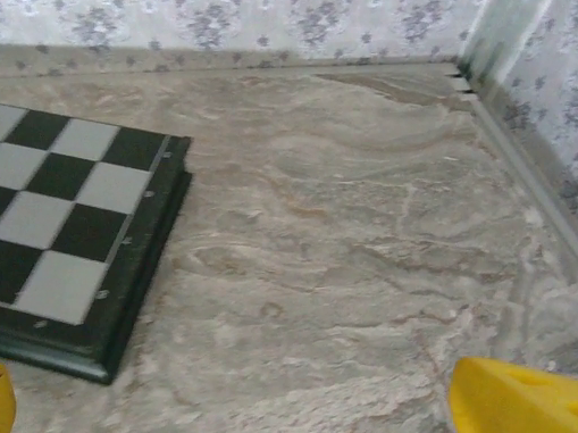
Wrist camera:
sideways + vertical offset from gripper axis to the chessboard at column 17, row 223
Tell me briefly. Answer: Shift 5.3 inches to the left and 2.1 inches down.
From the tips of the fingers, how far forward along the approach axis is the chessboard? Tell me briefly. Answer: Roughly 7.4 inches ahead of the tips.
